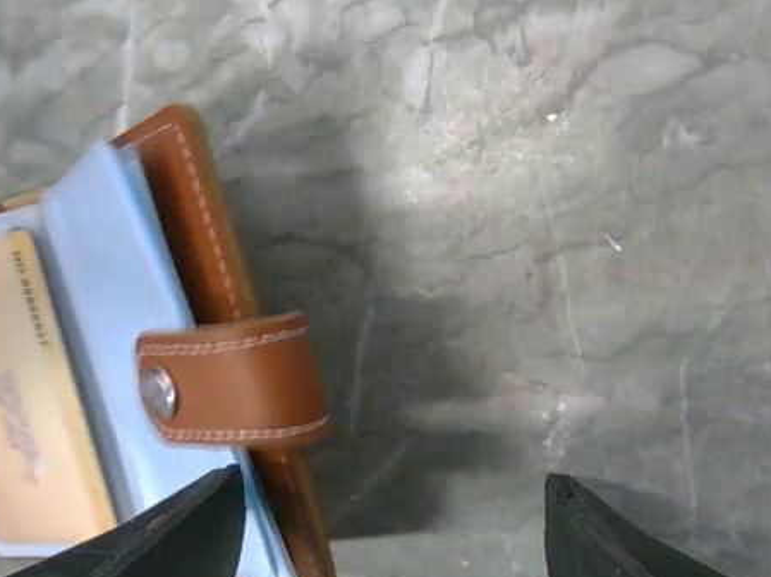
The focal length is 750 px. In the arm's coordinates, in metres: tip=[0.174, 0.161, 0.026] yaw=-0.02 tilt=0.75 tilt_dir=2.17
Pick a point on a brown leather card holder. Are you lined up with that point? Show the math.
Brown leather card holder: pixel (230, 388)
Where the gripper would land, going straight down: (432, 457)
Offset right in the picture ~ -0.018 m
Offset up in the picture ~ 0.023 m
Picture right, in the arm's axes = (cos(yaw), sin(yaw)) = (cos(-0.02), sin(-0.02)) = (1.000, -0.020)
Picture up, in the arm's axes = (-sin(yaw), cos(yaw)) = (0.020, 1.000)
Move = offset right * picture right + offset up * picture up = -0.018 * (1.000, -0.020) + 0.023 * (0.020, 1.000) = (-0.018, 0.023) m
New position = tip + move = (0.174, 0.161) + (-0.018, 0.023) = (0.156, 0.184) m
Distance to move = sqrt((-0.018)**2 + 0.023**2) = 0.029 m
Lined up (within 0.02 m)? 0.029 >= 0.02, so no
